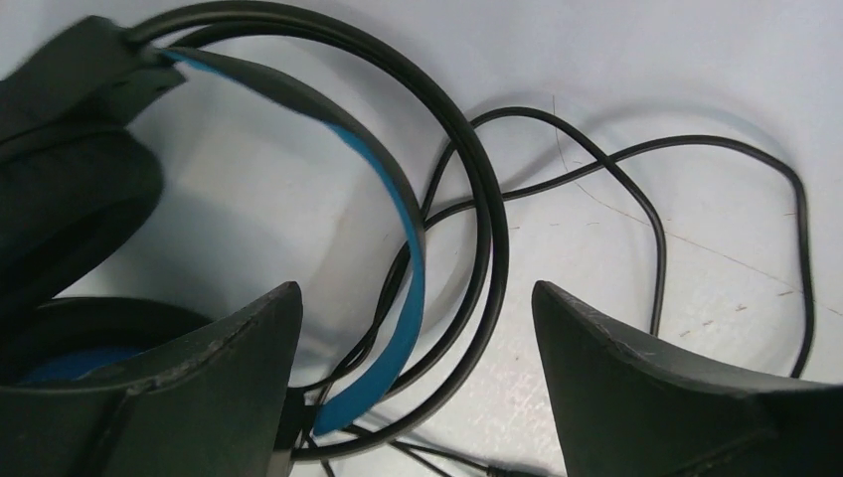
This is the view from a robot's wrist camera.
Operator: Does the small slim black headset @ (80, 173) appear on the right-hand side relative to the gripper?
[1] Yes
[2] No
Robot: 2
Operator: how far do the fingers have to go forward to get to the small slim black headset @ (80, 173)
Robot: 0.025 m.
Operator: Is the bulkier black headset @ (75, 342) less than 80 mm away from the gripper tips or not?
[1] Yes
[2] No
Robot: 2
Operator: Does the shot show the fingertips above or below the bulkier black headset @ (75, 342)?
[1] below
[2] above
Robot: 2
